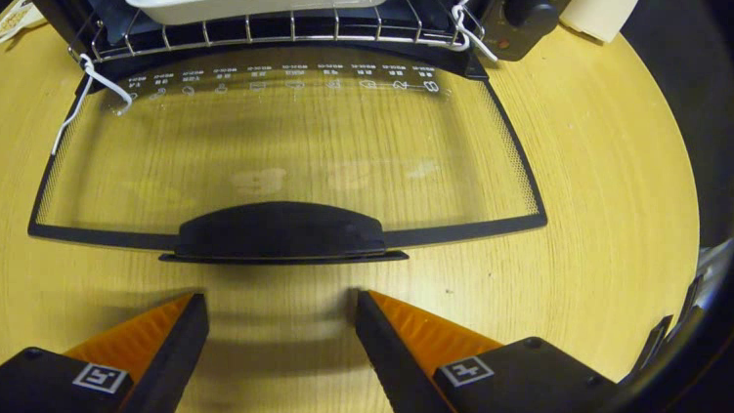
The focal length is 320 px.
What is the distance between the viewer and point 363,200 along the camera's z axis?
0.623 ft

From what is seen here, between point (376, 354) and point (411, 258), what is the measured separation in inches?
2.96

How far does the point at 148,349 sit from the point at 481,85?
28.6cm

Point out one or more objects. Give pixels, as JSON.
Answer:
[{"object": "control knobs", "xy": [535, 8]}, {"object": "glass door", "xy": [284, 148]}, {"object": "wire rack", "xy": [275, 29]}]

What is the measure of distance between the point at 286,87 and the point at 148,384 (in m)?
0.209

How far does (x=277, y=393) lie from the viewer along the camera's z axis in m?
0.152

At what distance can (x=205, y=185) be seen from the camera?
0.571 feet

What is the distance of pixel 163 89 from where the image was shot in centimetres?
18.3

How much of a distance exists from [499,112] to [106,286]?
313mm

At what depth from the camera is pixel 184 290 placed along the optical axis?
157 mm

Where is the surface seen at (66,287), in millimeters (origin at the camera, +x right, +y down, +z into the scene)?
(-190, 73, 137)

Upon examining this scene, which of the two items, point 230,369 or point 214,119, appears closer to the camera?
point 230,369

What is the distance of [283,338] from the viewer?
0.533 ft

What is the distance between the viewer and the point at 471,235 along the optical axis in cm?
19.7

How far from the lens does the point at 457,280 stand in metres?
0.190

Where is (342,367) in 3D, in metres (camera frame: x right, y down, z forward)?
(-0.007, 0.107, 0.163)

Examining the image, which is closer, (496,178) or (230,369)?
(230,369)
